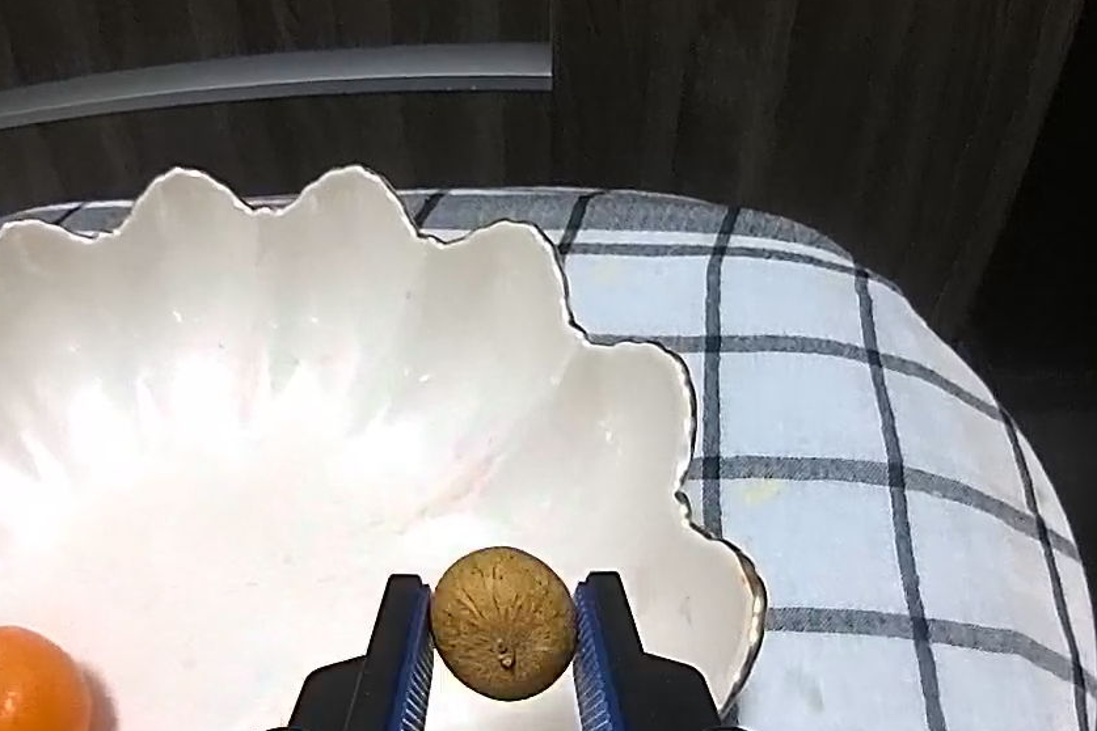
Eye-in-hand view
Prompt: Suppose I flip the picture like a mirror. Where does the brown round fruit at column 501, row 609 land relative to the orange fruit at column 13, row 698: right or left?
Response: Left

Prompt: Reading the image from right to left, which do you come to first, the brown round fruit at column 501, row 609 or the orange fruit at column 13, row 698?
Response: The brown round fruit

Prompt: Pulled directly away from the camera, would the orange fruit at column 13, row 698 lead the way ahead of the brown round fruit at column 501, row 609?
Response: Yes

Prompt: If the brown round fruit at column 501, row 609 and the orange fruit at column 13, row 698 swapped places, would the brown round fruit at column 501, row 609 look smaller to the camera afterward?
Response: Yes

